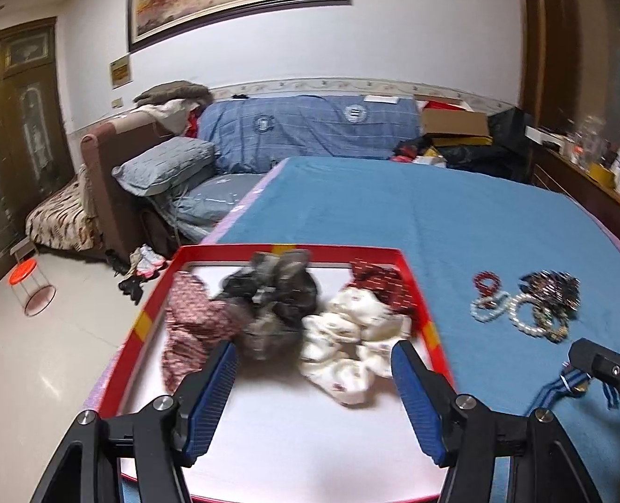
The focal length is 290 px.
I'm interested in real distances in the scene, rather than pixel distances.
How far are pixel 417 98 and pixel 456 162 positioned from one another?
2.169 feet

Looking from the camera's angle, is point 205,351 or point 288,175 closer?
point 205,351

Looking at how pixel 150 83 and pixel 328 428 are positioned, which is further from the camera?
pixel 150 83

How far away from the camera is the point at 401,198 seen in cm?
51.5

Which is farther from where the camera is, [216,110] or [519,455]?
[216,110]

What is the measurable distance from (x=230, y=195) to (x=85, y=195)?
3.172 feet

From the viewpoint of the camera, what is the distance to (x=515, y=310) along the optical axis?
0.874 feet

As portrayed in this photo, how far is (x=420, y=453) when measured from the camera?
157 millimetres

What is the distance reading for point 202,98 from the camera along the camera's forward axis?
6.017ft

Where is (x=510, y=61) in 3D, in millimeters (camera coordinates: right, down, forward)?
(1314, -1302, 1227)

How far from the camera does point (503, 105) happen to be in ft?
4.652

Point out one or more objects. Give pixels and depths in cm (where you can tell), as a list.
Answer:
- red-rimmed white tray [418, 295]: 26.0 cm
- folded blue quilt [309, 127]: 161.4 cm
- red stool [31, 285]
- blue bed cover [411, 206]: 48.6 cm

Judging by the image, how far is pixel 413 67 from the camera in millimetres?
1497

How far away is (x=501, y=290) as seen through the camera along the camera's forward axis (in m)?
0.301

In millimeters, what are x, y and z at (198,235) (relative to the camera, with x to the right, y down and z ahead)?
(-593, -91, 1439)

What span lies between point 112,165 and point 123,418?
5.659 feet

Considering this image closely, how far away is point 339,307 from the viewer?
220mm

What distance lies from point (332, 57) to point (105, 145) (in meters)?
1.500
